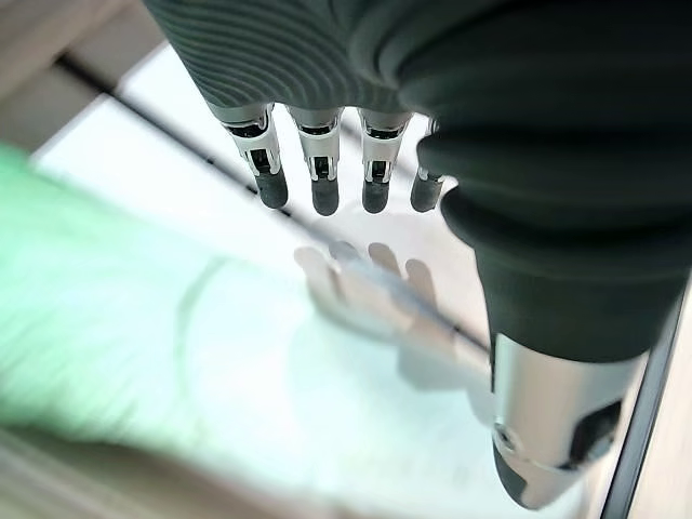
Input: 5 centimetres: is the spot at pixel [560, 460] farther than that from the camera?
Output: yes
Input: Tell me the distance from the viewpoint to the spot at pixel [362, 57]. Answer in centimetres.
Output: about 6.2 centimetres
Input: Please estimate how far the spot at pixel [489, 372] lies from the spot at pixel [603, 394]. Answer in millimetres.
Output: about 154 millimetres
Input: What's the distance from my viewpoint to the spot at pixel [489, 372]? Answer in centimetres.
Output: about 22.0 centimetres
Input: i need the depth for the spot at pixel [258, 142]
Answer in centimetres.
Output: about 12.6 centimetres
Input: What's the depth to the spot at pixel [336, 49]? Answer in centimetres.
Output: about 6.5 centimetres
